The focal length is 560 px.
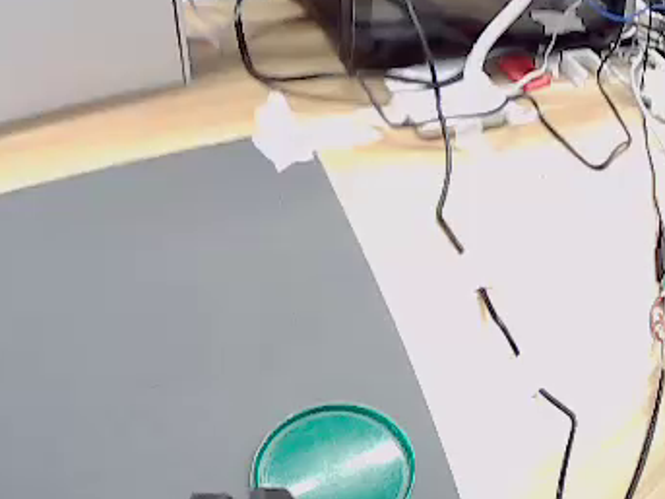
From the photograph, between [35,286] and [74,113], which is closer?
[35,286]

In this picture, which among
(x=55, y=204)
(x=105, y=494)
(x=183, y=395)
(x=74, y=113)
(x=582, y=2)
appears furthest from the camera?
(x=582, y=2)

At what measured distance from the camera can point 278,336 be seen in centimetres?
31.7

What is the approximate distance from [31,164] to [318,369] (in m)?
0.290

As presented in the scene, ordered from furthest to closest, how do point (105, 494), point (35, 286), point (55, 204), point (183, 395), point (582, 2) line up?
point (582, 2)
point (55, 204)
point (35, 286)
point (183, 395)
point (105, 494)

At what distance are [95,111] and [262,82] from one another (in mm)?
151

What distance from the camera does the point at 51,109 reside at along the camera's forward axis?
1.430ft

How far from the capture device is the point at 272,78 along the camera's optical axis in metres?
0.475

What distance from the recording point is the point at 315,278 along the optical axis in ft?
1.130

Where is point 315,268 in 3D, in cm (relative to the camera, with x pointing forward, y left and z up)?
(34.9, 1.1, -1.2)

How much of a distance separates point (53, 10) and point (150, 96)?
0.126 m

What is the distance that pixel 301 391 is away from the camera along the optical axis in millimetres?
296

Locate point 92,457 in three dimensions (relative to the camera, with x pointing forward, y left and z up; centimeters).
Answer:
(25.8, 12.6, -12.0)

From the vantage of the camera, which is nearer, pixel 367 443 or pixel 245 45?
pixel 367 443

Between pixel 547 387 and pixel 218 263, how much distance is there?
0.237m

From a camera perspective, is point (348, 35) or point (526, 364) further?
point (348, 35)

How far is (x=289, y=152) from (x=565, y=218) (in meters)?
0.232

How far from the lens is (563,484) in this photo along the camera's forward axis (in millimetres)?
254

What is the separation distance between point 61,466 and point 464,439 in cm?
22.8

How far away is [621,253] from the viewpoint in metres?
0.366

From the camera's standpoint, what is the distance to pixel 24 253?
1.117ft

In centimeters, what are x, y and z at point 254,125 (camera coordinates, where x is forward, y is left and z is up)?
(43.4, 6.1, 9.9)

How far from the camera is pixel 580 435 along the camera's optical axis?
274 mm
